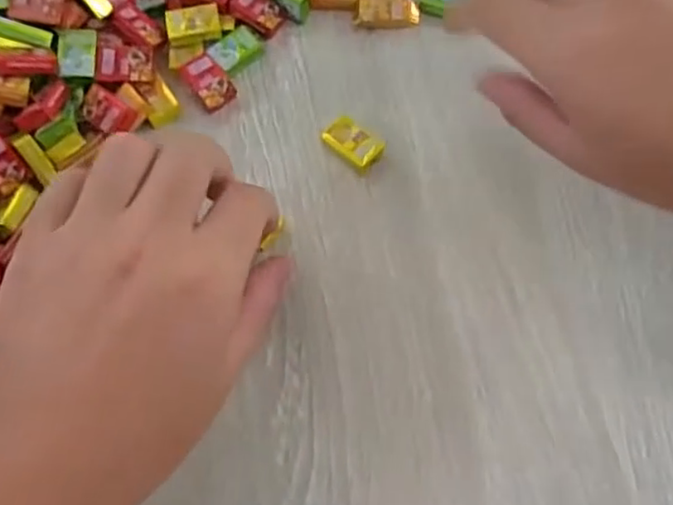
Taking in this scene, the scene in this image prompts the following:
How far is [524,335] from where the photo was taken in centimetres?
28.1

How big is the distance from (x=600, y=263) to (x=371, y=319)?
10.6cm

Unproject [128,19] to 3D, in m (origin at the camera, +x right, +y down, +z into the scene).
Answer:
(-0.103, -0.115, 0.317)

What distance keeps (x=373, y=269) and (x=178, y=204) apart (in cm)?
9.8

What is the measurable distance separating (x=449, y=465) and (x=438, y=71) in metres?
0.18

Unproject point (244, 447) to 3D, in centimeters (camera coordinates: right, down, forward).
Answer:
(-3.7, 7.8, 26.8)

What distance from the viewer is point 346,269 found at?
0.29 m

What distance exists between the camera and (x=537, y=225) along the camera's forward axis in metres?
0.30

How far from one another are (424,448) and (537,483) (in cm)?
4.6

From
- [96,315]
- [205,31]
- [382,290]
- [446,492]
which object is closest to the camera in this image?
[96,315]

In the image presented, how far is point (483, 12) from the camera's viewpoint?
0.25m

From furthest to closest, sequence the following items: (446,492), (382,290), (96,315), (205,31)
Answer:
(205,31)
(382,290)
(446,492)
(96,315)

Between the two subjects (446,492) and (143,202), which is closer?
(143,202)

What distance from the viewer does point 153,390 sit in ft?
0.70

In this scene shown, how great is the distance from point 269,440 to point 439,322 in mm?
86

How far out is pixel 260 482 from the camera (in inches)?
10.36

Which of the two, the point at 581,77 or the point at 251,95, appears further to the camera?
the point at 251,95

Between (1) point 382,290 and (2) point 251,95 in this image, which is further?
(2) point 251,95

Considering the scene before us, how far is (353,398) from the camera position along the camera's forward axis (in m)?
0.27

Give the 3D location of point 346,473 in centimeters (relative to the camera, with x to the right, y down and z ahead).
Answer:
(0.4, 8.8, 26.4)

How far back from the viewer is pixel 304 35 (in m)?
0.34

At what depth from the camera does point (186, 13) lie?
0.32m

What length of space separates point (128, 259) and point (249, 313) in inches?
2.32
